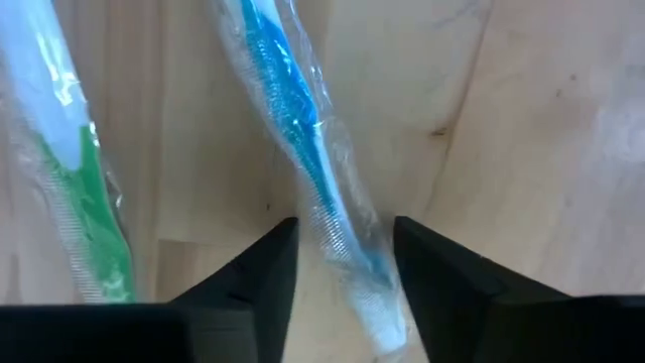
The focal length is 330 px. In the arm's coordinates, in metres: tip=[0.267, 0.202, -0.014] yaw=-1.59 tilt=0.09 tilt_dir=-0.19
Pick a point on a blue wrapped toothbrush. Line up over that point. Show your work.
Blue wrapped toothbrush: at (301, 120)
Spot straight below the gripper: (352, 233)
Error right in the image ≈ -0.016 m
Error up in the image ≈ 0.038 m
Image right, in the arm's axes = (cos(yaw), sin(yaw)) = (cos(-1.59), sin(-1.59)) = (-0.019, -1.000)
Image up, in the arm's axes = (-sin(yaw), cos(yaw)) = (1.000, -0.019)
Move = error right * image right + error up * image up = -0.016 * (-0.019, -1.000) + 0.038 * (1.000, -0.019) = (0.038, 0.015) m
Target = tip + move = (0.267, 0.202) + (0.038, 0.015) = (0.305, 0.217) m
Length of the move = sqrt(0.038^2 + 0.015^2) = 0.041 m
Lined up before moving (within 0.02 m)? 0.041 >= 0.02, so no
